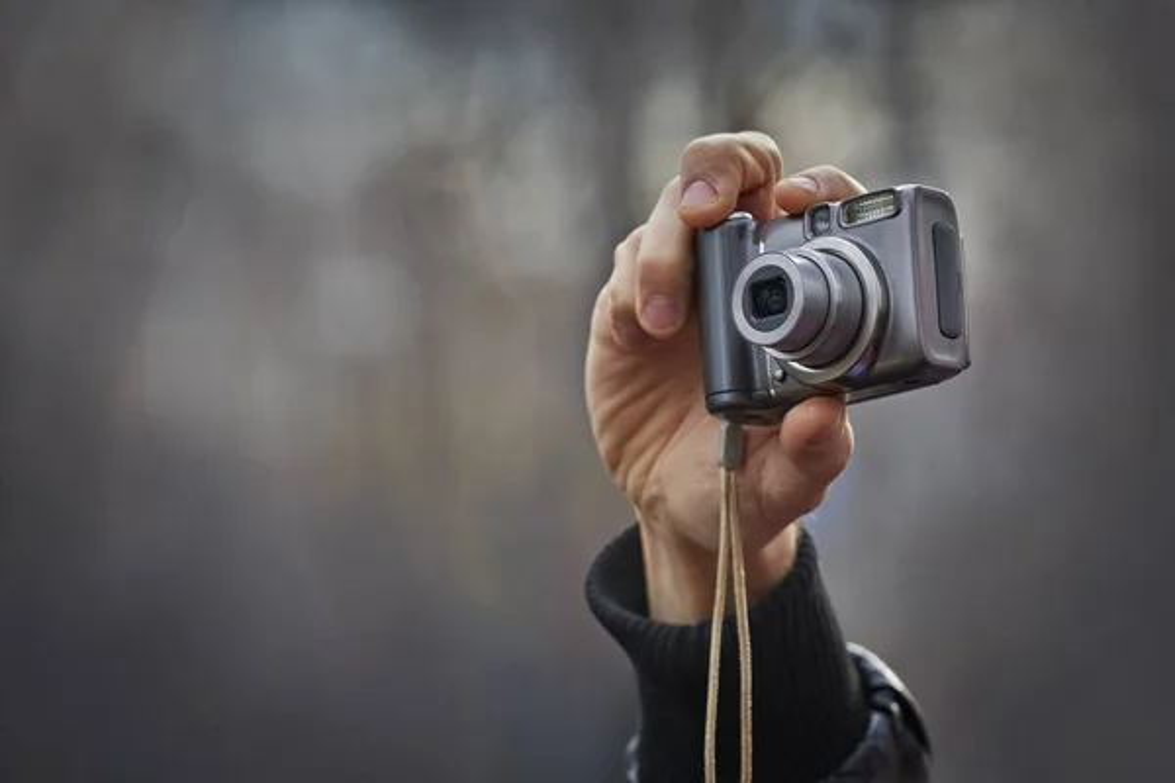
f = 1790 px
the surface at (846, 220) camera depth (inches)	24.1
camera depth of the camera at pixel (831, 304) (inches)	22.9
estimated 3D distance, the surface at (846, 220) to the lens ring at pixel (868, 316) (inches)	1.6
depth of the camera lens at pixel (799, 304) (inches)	22.5
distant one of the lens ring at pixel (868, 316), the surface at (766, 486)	surface at (766, 486)
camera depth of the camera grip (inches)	25.6
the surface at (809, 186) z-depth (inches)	26.2
